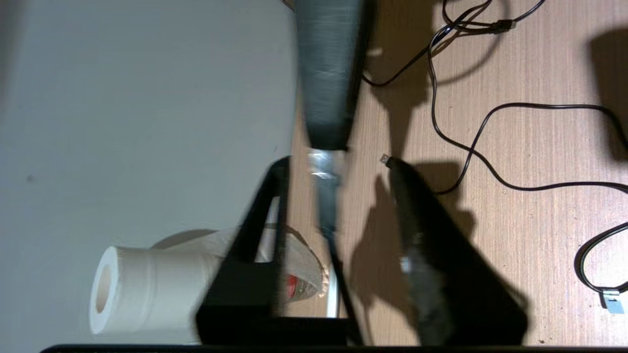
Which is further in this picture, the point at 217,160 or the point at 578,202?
the point at 217,160

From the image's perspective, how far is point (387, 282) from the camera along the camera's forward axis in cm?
42.6

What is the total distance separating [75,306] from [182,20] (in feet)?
1.308

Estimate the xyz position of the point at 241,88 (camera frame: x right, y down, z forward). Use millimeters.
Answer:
(-124, -155, 537)

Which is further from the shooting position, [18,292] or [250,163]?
[250,163]

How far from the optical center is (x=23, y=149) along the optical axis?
0.323 meters

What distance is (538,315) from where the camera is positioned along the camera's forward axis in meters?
0.295

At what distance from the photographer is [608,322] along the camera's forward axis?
0.869ft

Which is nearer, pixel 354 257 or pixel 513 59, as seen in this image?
pixel 513 59

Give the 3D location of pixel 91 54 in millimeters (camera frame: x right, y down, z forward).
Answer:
(-266, -151, 375)

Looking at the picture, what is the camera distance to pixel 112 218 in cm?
37.8

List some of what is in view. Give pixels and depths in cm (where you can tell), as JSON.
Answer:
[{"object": "cable", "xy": [325, 210]}, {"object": "paper roll", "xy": [147, 280], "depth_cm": 30.0}]

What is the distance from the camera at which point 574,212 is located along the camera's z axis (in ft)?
0.930

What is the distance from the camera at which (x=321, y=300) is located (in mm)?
476

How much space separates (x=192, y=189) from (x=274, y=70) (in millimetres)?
281

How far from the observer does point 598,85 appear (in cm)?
28.0

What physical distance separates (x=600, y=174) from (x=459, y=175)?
0.120m

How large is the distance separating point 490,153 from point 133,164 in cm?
42.2
